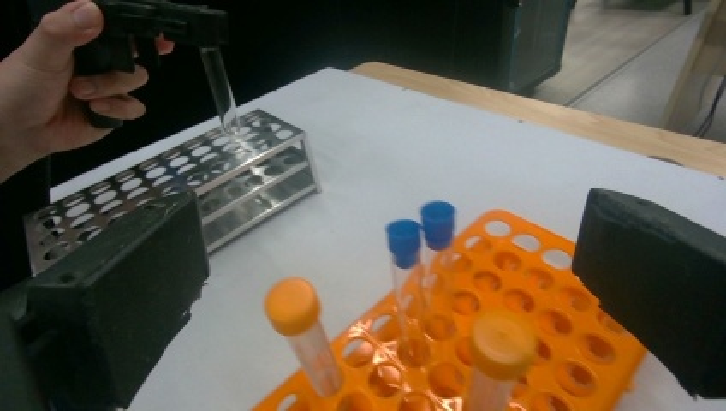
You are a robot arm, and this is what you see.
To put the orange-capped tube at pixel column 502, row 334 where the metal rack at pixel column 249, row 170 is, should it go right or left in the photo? Left.
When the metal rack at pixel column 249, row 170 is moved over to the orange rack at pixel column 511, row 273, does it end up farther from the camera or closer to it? Closer.
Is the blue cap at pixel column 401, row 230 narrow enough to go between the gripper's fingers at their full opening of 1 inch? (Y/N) Y.
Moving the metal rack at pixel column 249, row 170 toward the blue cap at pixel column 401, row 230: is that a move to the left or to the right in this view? Right.
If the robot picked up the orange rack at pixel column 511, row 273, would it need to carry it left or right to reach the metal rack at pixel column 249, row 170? Left.
